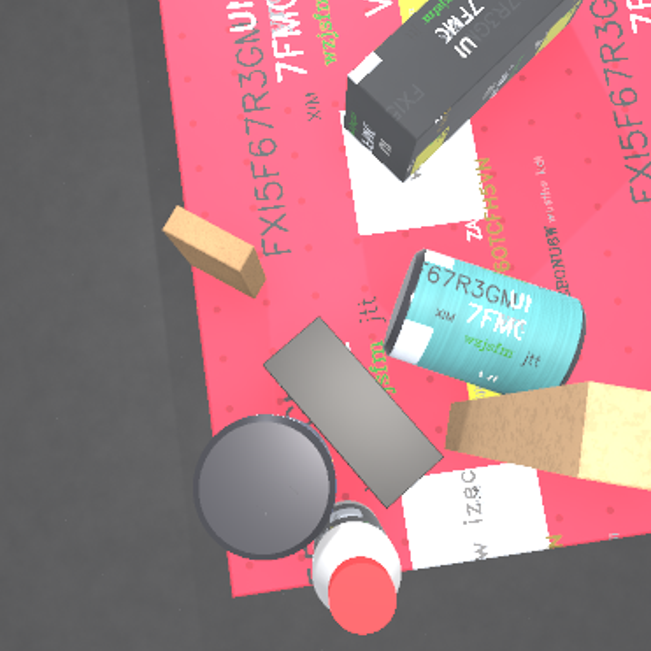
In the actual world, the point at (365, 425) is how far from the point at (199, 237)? Approx. 6 inches.
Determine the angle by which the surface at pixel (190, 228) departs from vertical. Approx. 90°.
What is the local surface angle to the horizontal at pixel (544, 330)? Approx. 2°.
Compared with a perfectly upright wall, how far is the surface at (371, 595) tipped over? Approx. 90°.
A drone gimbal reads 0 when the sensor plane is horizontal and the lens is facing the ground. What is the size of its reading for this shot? Approx. 10°.
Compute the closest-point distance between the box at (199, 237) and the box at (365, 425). Approx. 2 inches.
